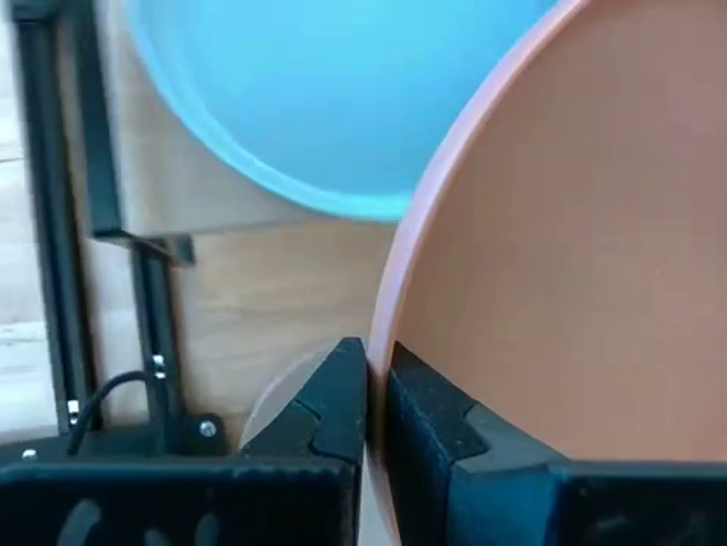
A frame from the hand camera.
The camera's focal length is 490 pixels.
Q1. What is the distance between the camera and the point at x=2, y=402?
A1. 299mm

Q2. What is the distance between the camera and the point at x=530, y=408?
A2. 131mm

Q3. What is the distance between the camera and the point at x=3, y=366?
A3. 301mm

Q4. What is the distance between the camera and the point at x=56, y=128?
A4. 308mm

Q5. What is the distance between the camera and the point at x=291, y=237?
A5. 342mm

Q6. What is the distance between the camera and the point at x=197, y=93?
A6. 179mm

